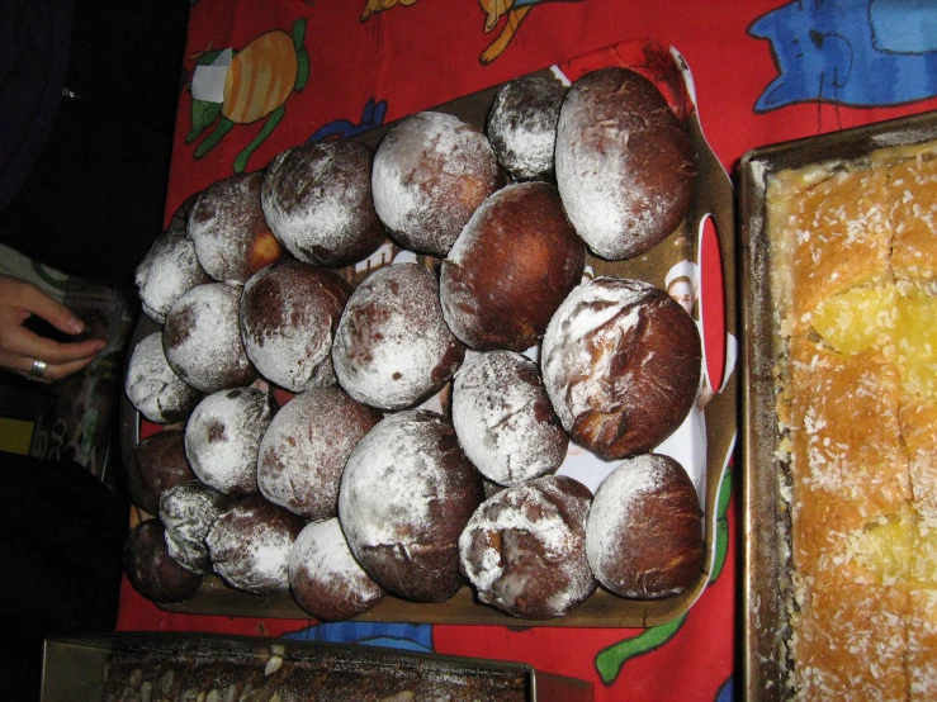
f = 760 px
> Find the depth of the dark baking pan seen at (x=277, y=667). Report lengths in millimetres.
475 mm
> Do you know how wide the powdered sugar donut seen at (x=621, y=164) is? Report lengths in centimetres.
7.1 cm
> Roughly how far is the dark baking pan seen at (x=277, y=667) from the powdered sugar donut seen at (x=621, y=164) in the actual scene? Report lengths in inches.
14.3 in
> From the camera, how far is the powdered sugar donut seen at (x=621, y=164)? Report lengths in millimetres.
391 mm
